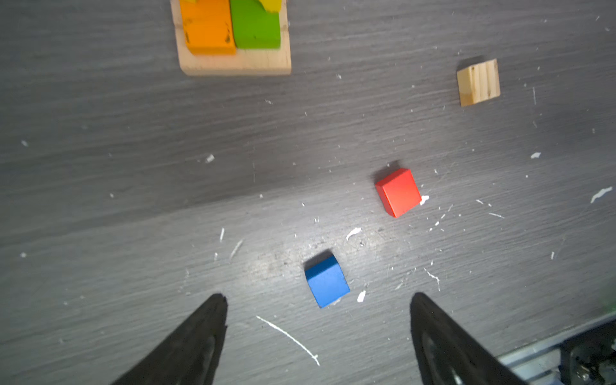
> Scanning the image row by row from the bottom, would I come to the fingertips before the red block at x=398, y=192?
yes
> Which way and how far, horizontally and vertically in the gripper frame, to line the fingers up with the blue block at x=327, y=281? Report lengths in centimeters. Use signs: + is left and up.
-1.3, -6.0
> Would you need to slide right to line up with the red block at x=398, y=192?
yes
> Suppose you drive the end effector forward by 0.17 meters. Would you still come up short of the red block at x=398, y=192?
no
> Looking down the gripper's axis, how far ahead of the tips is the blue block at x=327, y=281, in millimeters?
65
